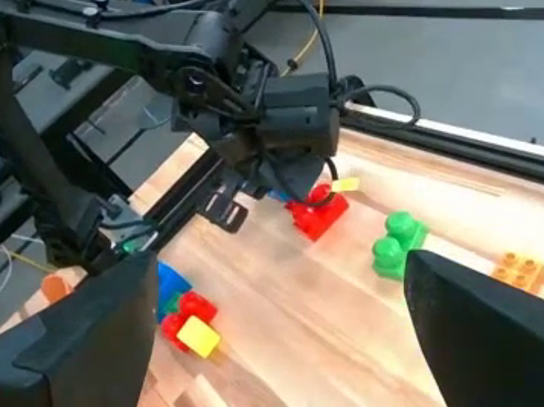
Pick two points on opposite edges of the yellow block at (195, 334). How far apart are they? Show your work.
True size ≈ 4.3 cm
Endpoints: (183, 325), (214, 348)
Apparent size = sqrt((214 - 183)^2 + (348 - 325)^2) = 39 px
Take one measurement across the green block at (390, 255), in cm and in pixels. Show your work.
True size ≈ 4.0 cm
Endpoints: (390, 238), (390, 278)
Apparent size = 278 - 238 = 40 px
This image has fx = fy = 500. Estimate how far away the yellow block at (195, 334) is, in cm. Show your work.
Distance from the camera = focal length * true size / apparent size = 500 * 4.3 / 39 = 55.1 cm
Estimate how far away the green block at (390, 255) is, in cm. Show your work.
Distance from the camera = focal length * true size / apparent size = 500 * 4.0 / 40 = 50.0 cm
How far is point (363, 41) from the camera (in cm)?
257.7
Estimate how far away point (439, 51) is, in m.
2.192
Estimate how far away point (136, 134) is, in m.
3.206
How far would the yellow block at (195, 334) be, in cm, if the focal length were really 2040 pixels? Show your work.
Distance from the camera = focal length * true size / apparent size = 2040 * 4.3 / 39 = 224.9 cm
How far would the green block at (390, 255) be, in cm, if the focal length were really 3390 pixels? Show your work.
Distance from the camera = focal length * true size / apparent size = 3390 * 4.0 / 40 = 339.0 cm
